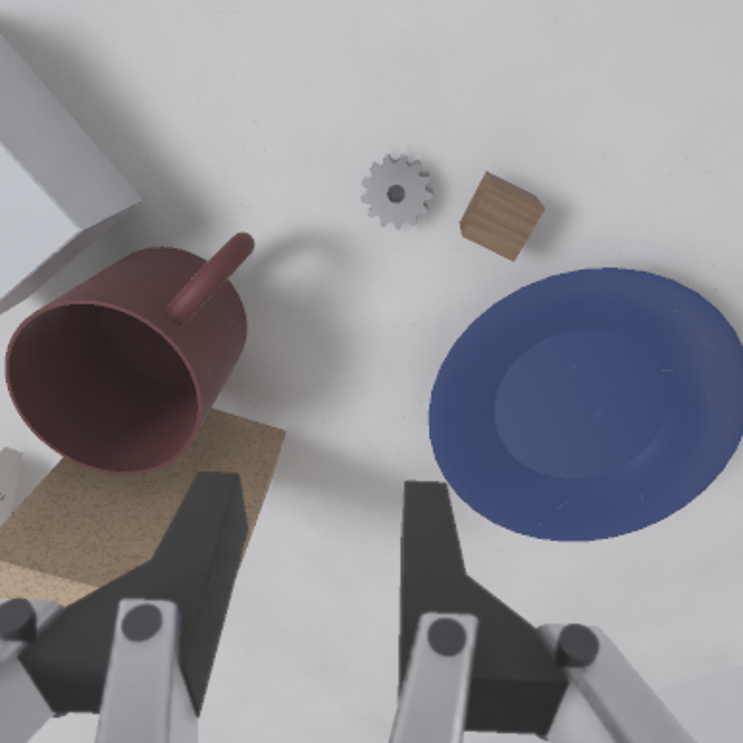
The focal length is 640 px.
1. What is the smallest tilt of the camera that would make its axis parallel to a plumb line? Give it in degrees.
27
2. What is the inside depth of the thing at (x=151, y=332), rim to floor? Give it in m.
0.076
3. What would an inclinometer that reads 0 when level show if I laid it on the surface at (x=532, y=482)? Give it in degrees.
26
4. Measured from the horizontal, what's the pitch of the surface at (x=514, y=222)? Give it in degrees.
0
